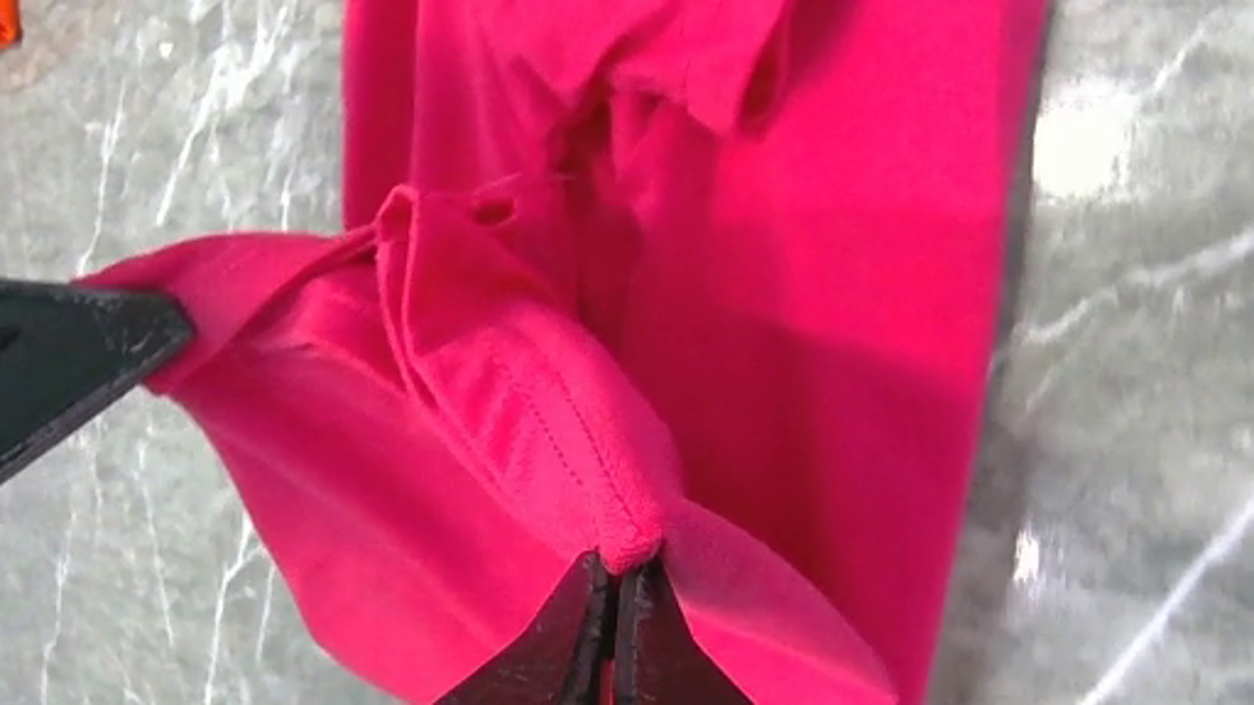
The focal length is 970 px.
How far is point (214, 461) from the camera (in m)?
0.40
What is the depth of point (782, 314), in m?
0.22
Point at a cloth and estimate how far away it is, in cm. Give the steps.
Pixel: (660, 287)
Opposite edges: (234, 236), (994, 315)
Size in pixels = √((994 − 234)² + (315 − 236)²) = 764 px
True size ≈ 17.3 cm
Depth = focal length × true size / size in pixels = 970 × 17.3 / 764 = 22.0 cm
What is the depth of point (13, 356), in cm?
21.4
